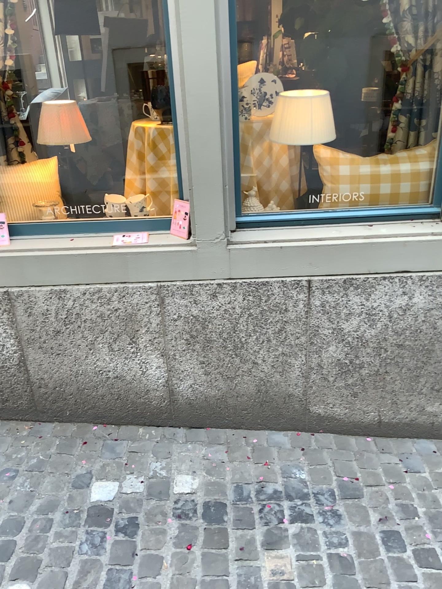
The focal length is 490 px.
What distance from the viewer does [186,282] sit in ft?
6.59

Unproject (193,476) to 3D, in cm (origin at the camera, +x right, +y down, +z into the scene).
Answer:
(-11, 77, 201)

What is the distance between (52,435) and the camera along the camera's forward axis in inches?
85.8

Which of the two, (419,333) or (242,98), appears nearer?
(419,333)

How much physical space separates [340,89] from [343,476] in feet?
7.17

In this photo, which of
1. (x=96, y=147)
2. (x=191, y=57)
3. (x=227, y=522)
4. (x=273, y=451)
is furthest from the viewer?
(x=96, y=147)

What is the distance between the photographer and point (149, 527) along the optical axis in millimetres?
1774

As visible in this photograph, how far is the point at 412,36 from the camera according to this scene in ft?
6.63

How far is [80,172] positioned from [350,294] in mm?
2385

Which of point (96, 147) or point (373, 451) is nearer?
point (373, 451)

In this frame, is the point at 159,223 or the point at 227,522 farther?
the point at 159,223

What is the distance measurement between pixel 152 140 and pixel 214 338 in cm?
94

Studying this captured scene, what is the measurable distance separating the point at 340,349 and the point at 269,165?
90 cm

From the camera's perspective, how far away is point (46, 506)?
1.84 metres

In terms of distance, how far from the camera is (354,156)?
2.12 meters

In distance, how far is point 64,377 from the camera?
219 cm

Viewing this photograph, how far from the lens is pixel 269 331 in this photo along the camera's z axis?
6.84ft

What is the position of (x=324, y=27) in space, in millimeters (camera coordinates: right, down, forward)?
(639, -1593, 2986)

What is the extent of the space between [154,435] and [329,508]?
814 millimetres

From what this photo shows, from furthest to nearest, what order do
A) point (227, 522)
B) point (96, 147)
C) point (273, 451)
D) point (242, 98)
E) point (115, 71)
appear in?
point (96, 147) > point (115, 71) > point (242, 98) > point (273, 451) > point (227, 522)

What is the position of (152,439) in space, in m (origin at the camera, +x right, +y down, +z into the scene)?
(-0.30, 0.68, 2.19)

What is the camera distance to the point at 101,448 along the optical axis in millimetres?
2121

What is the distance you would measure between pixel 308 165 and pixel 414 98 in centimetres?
57
